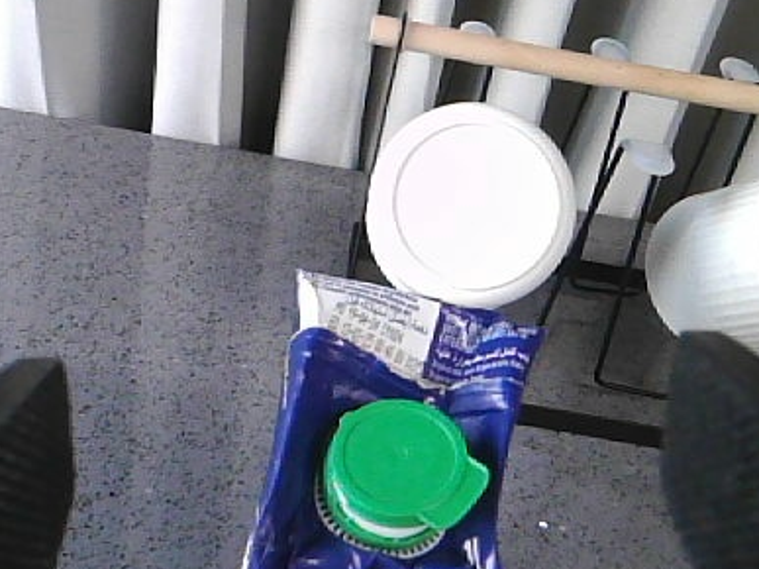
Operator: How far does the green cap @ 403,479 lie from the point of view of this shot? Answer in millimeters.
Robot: 211 mm
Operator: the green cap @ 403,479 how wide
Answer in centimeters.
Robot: 3.3 cm
